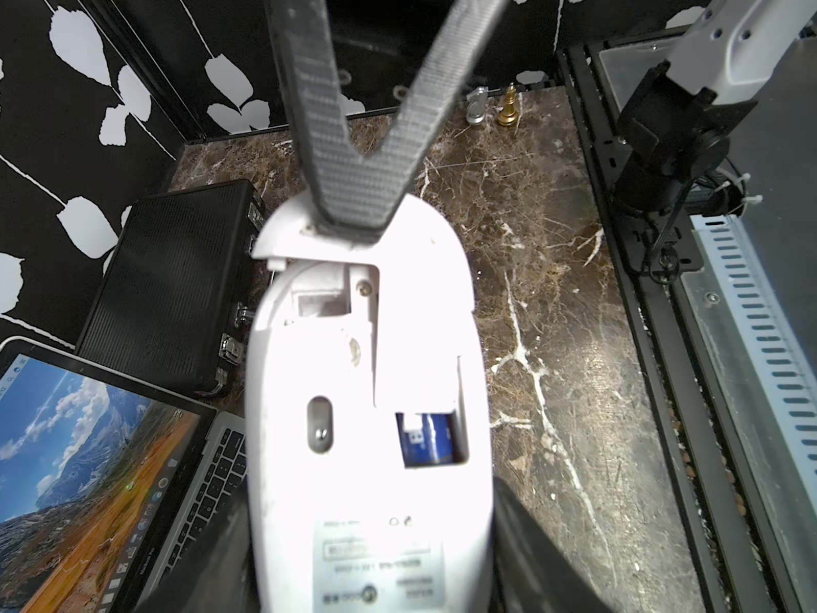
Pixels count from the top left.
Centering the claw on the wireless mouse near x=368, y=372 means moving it 0 cm to the left and 4 cm up.
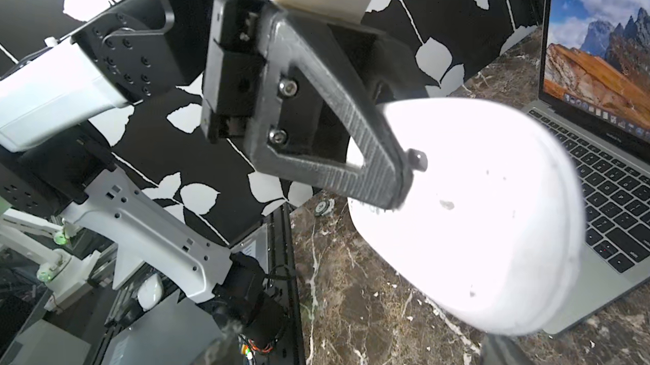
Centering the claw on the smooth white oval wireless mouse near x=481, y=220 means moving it 3 cm to the right and 4 cm up.
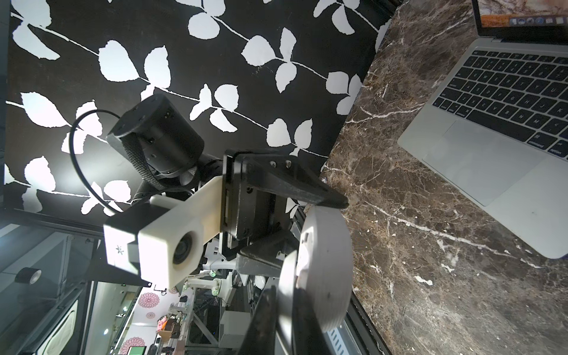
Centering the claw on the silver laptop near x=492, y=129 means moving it 33 cm to the right and 2 cm up.
